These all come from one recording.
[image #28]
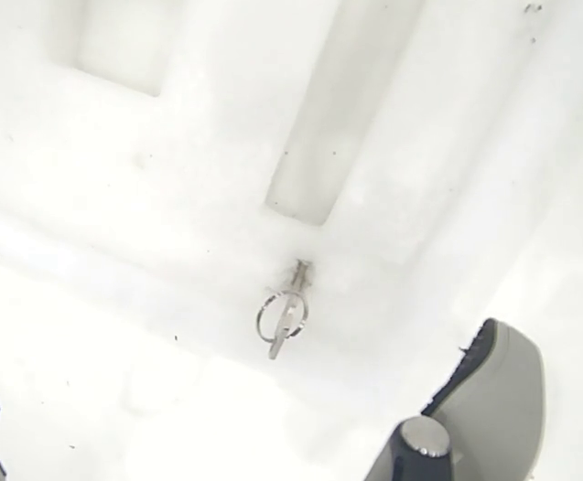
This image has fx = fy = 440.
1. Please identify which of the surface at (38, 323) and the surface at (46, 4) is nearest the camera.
surface at (46, 4)
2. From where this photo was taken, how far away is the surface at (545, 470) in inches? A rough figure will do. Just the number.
8
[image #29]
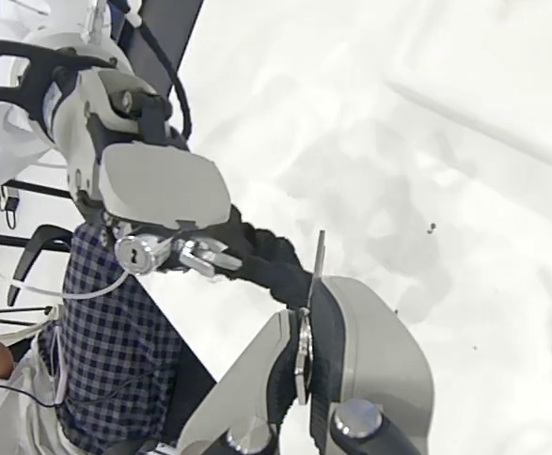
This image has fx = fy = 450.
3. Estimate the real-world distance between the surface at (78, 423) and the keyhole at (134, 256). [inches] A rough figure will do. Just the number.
28
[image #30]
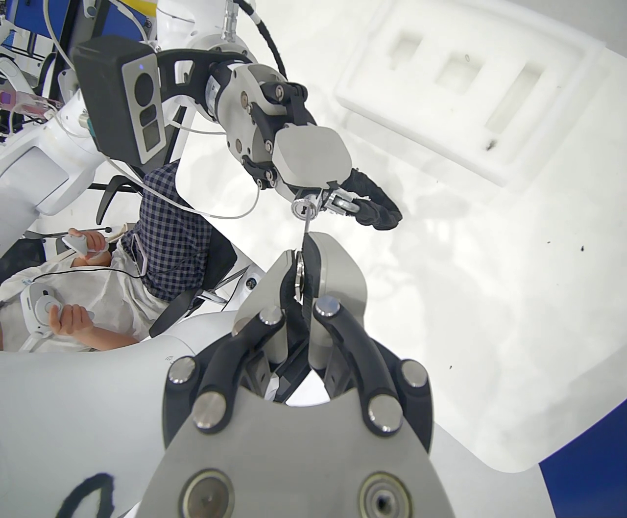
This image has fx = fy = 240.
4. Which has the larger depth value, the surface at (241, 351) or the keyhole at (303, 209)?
keyhole at (303, 209)
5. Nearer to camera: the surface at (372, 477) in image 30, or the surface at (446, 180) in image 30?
surface at (372, 477) in image 30
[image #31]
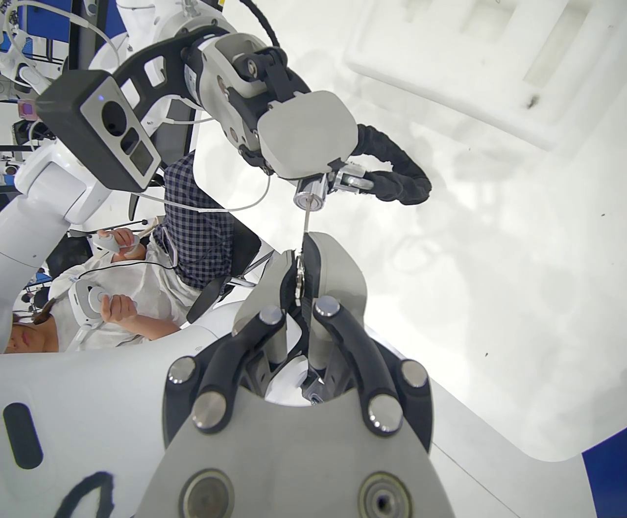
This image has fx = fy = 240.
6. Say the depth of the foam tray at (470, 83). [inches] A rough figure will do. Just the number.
11
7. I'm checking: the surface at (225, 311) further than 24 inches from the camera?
no
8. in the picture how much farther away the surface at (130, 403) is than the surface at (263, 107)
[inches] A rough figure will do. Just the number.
5
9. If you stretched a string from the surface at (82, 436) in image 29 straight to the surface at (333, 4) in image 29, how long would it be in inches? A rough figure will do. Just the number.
30
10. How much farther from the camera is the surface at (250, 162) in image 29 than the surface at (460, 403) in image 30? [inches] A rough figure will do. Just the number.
7
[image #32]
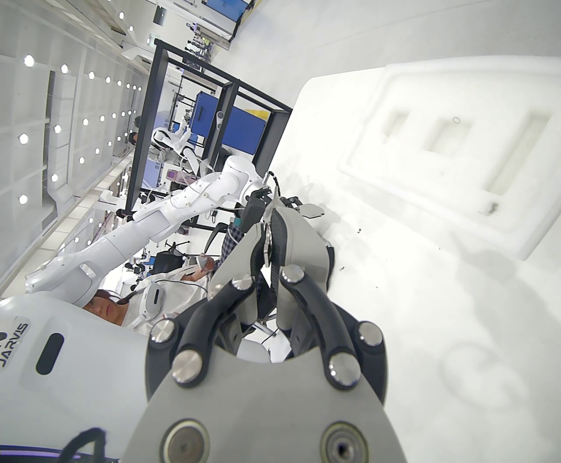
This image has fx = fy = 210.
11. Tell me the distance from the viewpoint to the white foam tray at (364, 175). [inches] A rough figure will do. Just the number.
14
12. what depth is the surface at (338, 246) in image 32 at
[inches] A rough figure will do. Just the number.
17
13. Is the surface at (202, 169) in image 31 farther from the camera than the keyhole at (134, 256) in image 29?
yes
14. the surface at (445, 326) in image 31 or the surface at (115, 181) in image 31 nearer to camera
surface at (115, 181) in image 31
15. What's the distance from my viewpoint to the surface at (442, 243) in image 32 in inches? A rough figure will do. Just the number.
11
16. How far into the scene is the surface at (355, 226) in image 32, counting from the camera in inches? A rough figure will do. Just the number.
16
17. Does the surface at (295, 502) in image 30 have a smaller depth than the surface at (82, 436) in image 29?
yes
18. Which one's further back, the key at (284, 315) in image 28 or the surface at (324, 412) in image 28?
surface at (324, 412) in image 28
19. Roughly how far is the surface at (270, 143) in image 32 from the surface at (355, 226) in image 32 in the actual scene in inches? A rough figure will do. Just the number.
40
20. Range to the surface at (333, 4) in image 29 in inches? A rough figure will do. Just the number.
20
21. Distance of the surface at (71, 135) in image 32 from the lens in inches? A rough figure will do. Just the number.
146
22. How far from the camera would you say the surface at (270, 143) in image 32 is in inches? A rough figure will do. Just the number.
50
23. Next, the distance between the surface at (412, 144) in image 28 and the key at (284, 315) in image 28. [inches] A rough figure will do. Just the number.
3
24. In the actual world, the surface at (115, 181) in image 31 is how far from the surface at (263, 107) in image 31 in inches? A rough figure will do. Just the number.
4
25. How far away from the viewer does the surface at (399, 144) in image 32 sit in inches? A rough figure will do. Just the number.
13
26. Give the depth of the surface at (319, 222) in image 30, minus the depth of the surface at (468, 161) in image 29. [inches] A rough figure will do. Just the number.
4
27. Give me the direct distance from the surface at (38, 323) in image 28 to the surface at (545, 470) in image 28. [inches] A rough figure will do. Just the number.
11
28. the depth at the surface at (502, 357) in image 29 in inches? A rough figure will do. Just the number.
12
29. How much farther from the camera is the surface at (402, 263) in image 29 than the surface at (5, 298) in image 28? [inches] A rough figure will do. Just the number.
7
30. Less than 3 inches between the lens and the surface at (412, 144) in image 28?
no
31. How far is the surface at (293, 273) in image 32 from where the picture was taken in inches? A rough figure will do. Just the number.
3
